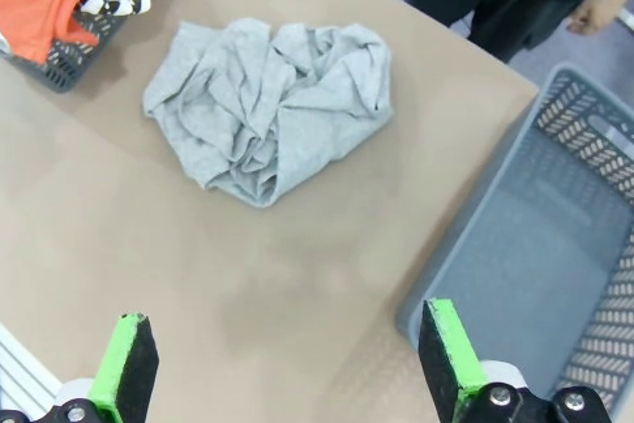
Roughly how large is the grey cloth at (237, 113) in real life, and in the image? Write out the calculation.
Physical size: about 26.7 cm
Endpoints: (145, 113), (392, 113)
Apparent size = 392 - 145 = 247 px
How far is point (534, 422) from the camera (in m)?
0.089
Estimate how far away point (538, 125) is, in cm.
50.2
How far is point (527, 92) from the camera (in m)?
0.521
